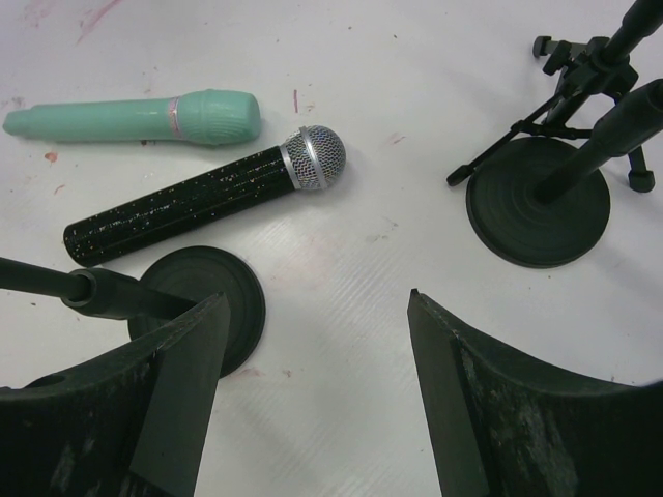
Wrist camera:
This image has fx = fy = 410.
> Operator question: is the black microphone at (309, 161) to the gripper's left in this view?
Yes
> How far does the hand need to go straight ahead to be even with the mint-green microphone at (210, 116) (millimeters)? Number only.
214
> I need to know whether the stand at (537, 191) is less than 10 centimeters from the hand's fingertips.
No
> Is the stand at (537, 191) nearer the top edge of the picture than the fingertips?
Yes
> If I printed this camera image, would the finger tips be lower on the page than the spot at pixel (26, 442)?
No
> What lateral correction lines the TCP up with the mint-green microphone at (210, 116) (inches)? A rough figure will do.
4 to the left
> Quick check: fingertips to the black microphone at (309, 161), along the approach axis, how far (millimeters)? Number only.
168
